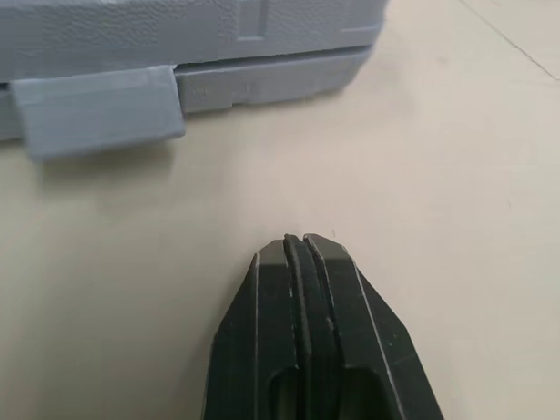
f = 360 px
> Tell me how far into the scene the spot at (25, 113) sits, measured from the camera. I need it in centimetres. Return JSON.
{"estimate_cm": 8.2}
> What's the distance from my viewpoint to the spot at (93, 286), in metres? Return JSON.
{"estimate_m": 0.089}
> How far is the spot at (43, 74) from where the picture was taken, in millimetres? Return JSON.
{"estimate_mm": 86}
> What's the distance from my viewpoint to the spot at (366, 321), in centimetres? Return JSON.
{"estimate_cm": 6.3}
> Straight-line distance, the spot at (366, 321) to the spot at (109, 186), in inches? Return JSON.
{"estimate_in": 3.1}
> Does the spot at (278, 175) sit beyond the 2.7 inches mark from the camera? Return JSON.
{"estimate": true}
